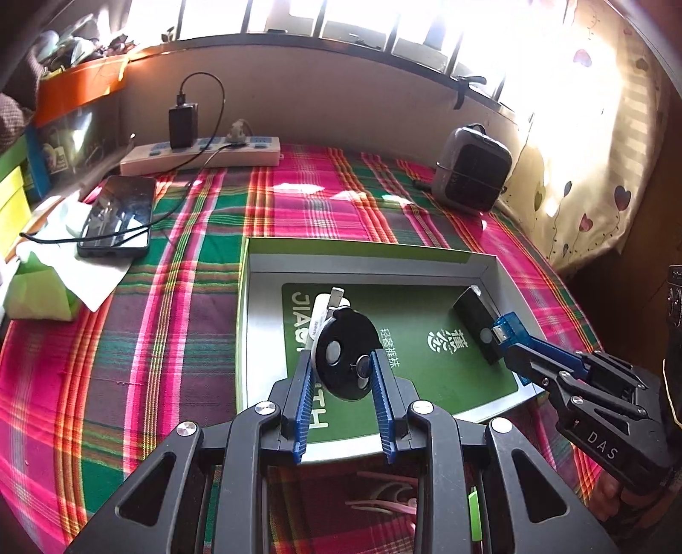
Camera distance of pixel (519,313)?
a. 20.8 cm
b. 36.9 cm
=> a.
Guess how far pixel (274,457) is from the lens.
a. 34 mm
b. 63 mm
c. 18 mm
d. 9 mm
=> b.
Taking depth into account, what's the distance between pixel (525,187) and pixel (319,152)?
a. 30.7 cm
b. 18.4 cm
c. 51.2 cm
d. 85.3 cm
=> c.
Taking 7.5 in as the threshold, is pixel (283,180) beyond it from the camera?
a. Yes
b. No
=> a.
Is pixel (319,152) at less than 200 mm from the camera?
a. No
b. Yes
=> a.
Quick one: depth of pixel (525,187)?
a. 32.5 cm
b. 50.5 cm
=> b.
